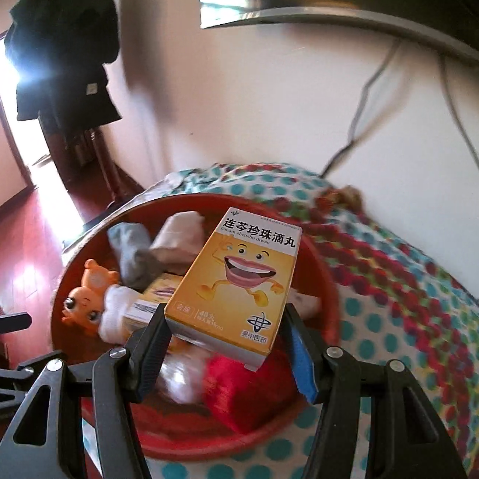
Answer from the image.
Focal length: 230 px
**Need to know the nearer one: the orange medicine box near (x=227, y=305) or the cloth near (x=178, y=243).**
the orange medicine box

**Before I pick it up, is the orange medicine box near (x=227, y=305) wider than 0.02 m?**
yes

